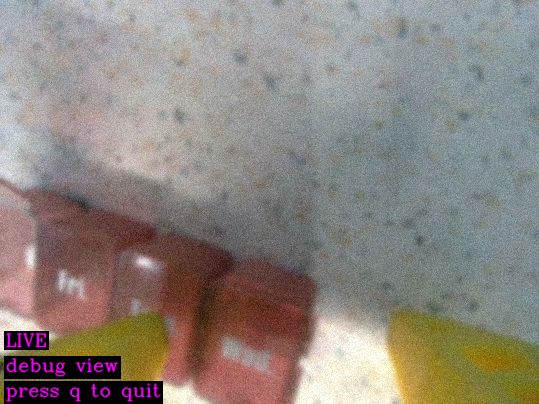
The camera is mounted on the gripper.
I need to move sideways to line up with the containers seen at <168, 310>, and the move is 3 cm left.
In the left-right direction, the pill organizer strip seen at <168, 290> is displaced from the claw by 3 cm left.
